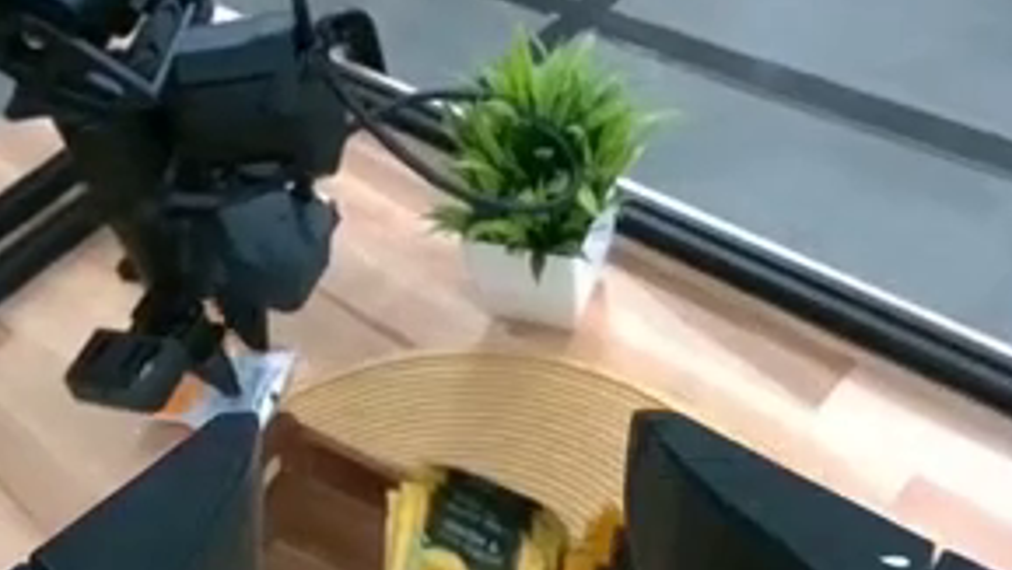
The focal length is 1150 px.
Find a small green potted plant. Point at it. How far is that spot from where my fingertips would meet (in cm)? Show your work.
Where the fingertips would meet: at (469, 469), depth ≈ 10.9 cm
Small green potted plant: at (548, 117), depth ≈ 55.8 cm
Ahead = object depth − fingertip depth = 55.8 − 10.9 = 44.9 cm
Right of the fingertips ≈ 8.2 cm
Down from the fingertips ≈ -9.6 cm
Distance = √(ahead² + right² + down²) = √(44.9² + 8.2² + (-9.6)²) = 46.6 cm
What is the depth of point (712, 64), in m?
2.104
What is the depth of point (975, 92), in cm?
192.2
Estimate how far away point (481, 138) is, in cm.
57.3
